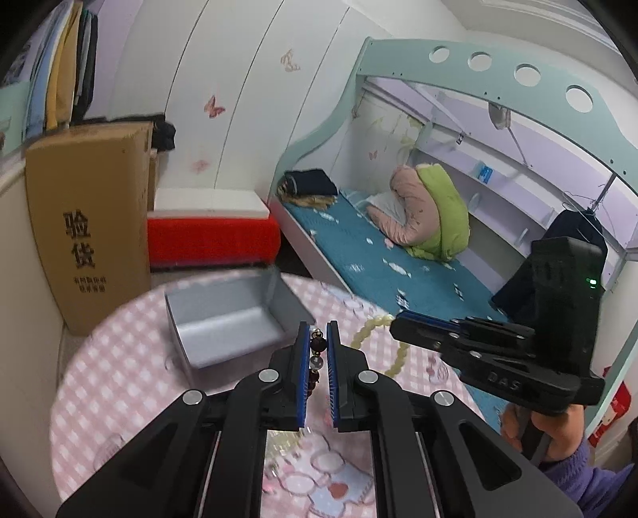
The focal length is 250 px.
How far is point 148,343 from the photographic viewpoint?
23.0 cm

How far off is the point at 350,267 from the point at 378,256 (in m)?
0.263

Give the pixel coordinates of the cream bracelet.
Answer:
[382, 346]

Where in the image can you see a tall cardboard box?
(92, 222)

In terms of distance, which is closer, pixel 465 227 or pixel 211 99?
pixel 211 99

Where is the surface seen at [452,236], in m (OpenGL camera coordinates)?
(0.837, 0.199, -1.400)

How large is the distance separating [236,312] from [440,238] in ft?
4.636

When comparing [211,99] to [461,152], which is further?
[461,152]

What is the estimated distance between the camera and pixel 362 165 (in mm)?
1814

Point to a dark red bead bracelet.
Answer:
(316, 351)

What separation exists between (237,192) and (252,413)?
154.7 centimetres

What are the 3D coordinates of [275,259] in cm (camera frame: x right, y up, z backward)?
(-30.7, 5.3, -166.7)

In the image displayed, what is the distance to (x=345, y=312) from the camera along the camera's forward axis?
400 mm

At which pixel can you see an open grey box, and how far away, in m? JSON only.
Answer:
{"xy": [223, 318], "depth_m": 0.302}

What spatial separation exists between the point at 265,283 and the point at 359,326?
168 mm

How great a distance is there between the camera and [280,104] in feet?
4.066

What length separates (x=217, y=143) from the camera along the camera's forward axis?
4.019 ft

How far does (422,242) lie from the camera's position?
1441 mm

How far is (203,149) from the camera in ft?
3.942

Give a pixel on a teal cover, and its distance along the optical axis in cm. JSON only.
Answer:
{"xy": [379, 259], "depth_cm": 126.3}

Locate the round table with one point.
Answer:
(119,378)

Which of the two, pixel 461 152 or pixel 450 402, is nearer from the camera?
pixel 450 402

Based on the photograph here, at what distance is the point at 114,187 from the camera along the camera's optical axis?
0.508 m
